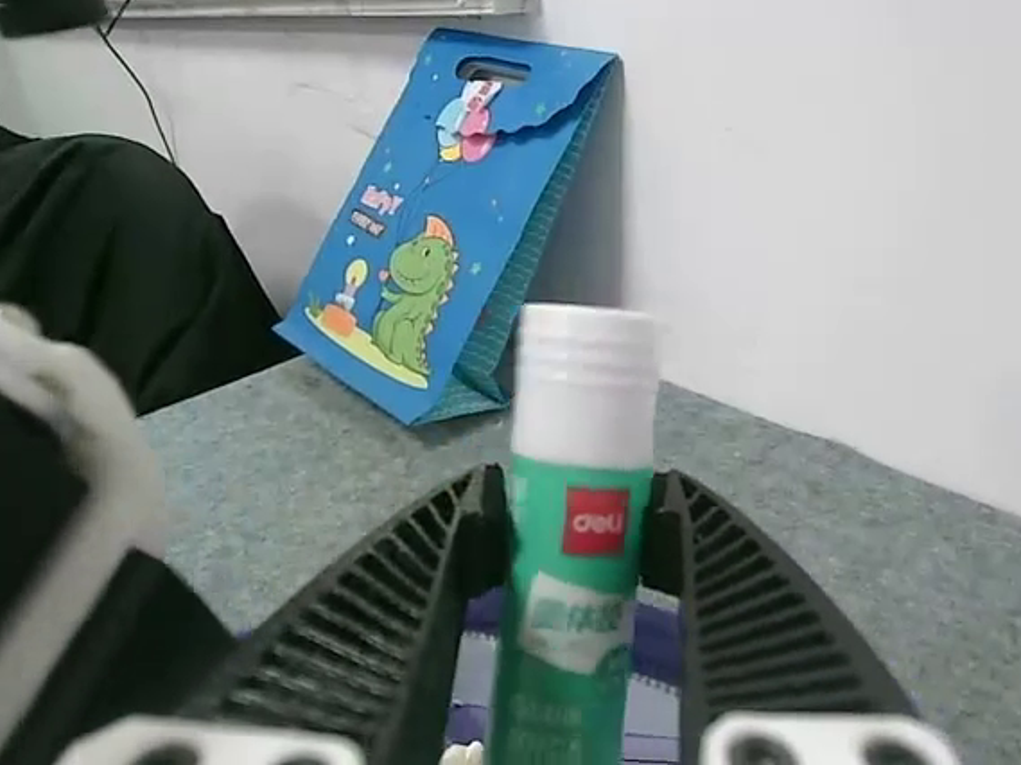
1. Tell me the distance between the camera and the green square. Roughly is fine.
This photo doesn't show any green square.
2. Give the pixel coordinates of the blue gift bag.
(456, 227)
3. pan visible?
Nope
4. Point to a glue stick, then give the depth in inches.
(571, 523), 5 inches
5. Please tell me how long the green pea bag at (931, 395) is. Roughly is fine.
I can't tell, because I don't see any green pea bag.
